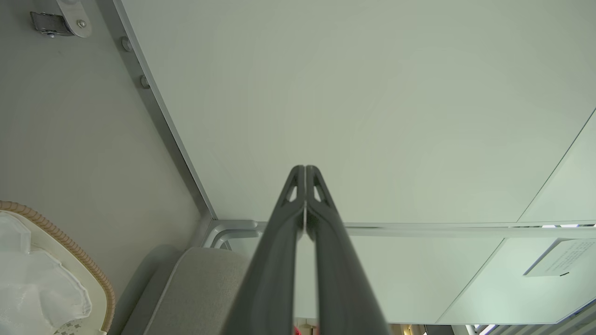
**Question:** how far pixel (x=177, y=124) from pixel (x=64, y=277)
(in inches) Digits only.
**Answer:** 16.6

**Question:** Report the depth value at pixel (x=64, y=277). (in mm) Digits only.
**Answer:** 330

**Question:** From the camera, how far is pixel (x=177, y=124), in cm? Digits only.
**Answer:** 64.1

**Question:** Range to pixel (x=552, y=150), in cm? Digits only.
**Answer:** 56.8

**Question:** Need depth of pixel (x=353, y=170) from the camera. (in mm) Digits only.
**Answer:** 690

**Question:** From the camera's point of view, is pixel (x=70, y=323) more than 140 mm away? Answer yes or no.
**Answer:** yes

